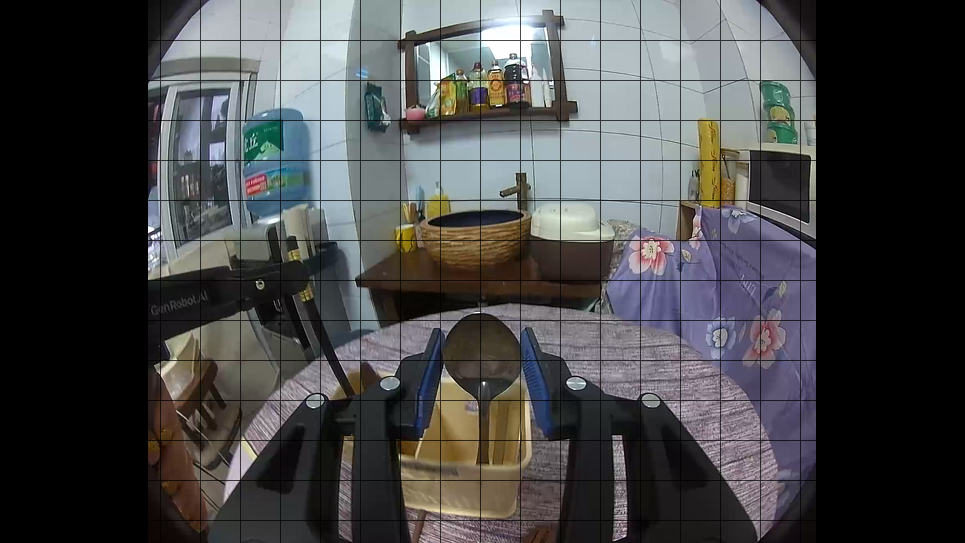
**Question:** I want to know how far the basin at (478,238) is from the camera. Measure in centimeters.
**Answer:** 71.4 centimeters

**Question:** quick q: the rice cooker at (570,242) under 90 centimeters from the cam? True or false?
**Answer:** True

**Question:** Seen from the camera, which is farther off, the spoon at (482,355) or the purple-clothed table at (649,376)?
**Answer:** The purple-clothed table

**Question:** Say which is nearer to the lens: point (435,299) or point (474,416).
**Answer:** Point (474,416)

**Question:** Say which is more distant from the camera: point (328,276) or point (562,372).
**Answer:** Point (328,276)

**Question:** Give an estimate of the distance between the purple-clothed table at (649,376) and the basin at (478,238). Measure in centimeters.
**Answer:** 54.7 centimeters

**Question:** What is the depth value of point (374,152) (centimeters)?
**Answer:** 87.4 centimeters

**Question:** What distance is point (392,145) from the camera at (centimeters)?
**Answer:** 98.5 centimeters

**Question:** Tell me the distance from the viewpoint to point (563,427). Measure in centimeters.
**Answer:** 6.3 centimeters

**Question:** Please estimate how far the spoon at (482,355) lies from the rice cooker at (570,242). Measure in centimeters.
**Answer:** 54.0 centimeters

